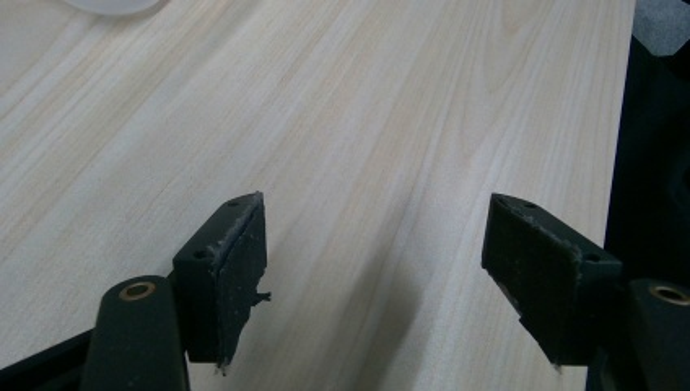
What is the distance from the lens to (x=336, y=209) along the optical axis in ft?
0.44

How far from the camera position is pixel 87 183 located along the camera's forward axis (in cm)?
11.8

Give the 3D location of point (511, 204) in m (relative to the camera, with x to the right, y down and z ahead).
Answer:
(0.040, 0.002, 0.085)

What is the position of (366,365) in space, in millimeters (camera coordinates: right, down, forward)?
(7, 57, 117)

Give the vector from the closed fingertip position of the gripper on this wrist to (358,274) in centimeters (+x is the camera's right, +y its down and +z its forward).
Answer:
(-0.5, 2.1, 1.3)

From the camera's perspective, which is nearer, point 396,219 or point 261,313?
point 261,313

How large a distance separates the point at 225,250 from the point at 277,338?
0.188ft

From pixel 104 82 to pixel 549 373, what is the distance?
197 millimetres

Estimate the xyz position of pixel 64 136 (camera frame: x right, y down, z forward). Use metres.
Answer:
(-0.097, -0.021, 0.121)

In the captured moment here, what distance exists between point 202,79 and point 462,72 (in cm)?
11.7

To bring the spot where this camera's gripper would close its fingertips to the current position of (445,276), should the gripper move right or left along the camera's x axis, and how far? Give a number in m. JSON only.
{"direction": "right", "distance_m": 0.028}

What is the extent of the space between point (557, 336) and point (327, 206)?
8.3 cm

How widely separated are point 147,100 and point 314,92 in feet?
0.21

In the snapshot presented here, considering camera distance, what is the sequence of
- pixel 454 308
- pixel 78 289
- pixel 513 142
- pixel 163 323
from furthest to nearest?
pixel 513 142, pixel 454 308, pixel 78 289, pixel 163 323

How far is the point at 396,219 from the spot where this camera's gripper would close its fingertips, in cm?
2.6

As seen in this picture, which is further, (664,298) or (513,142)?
(513,142)

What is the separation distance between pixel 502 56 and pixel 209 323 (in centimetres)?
18.0

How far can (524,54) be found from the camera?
182 millimetres

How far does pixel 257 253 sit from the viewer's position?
87 mm

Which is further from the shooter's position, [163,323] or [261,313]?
[261,313]

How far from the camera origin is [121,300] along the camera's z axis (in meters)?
0.06

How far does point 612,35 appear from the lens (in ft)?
0.66

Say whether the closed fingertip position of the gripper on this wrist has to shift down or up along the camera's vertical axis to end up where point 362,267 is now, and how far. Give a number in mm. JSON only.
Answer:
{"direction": "down", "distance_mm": 19}

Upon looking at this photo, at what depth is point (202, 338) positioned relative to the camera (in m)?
0.07

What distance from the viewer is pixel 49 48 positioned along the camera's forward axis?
13.0 centimetres

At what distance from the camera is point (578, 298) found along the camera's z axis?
0.218 ft

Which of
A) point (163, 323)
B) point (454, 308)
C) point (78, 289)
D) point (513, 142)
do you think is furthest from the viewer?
point (513, 142)
